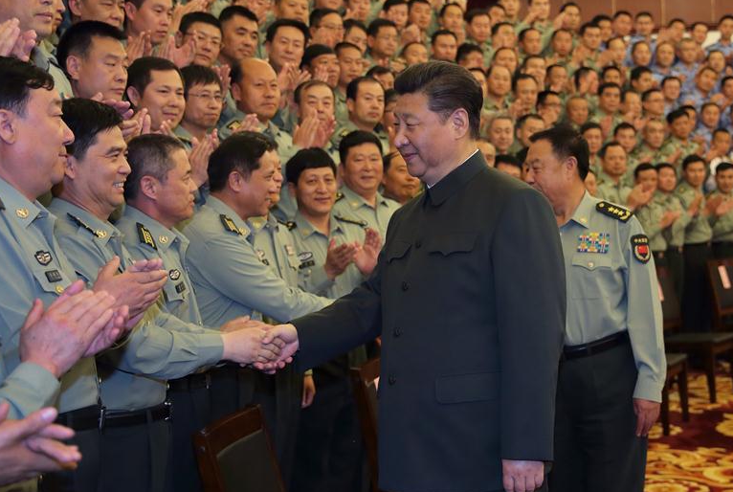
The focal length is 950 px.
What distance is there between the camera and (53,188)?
2357 millimetres

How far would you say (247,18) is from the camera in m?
4.73

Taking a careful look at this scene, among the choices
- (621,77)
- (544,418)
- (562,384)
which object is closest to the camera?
(544,418)

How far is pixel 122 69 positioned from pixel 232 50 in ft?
5.87

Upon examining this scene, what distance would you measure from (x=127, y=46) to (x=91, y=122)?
5.00ft

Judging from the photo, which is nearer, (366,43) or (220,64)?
(220,64)

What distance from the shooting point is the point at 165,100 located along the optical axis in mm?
3242

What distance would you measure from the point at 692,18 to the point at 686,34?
1.39 ft

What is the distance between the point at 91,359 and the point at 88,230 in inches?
14.9

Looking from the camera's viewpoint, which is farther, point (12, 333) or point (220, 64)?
point (220, 64)

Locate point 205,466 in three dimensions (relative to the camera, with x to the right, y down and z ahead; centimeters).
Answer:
(-32, 43, 188)

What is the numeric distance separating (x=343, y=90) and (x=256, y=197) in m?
2.71

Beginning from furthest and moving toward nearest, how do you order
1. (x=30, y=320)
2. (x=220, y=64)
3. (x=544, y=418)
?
(x=220, y=64) > (x=544, y=418) > (x=30, y=320)

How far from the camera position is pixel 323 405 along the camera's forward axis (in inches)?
131

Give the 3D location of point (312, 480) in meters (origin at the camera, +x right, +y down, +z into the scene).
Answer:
(-0.18, 0.80, 3.26)

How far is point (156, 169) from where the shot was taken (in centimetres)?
259

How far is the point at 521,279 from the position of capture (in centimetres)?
195

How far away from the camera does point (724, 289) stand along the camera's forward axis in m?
6.17

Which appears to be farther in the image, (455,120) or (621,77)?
(621,77)

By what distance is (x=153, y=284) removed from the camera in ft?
6.30

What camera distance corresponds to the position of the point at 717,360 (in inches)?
271

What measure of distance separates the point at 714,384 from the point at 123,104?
4159 mm

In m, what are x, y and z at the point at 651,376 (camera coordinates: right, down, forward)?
(0.85, 0.39, 2.85)
